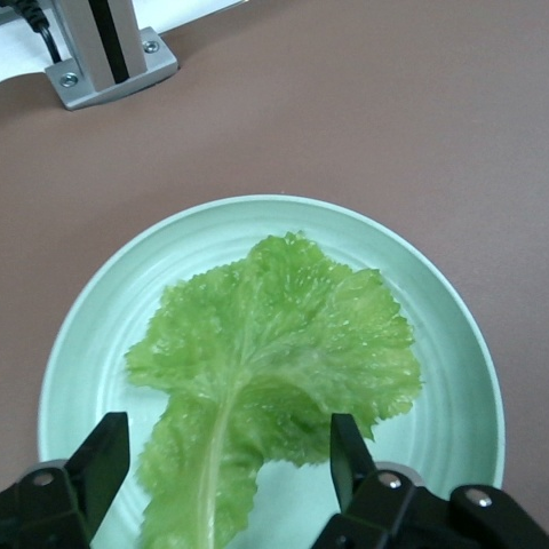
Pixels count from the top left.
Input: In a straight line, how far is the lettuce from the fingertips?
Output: 4.5cm.
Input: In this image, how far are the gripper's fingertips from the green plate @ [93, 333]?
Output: 8.7cm.
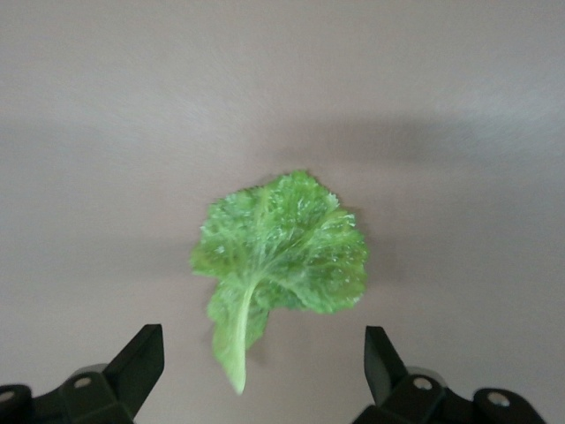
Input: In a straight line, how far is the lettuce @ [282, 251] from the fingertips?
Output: 9.6cm.
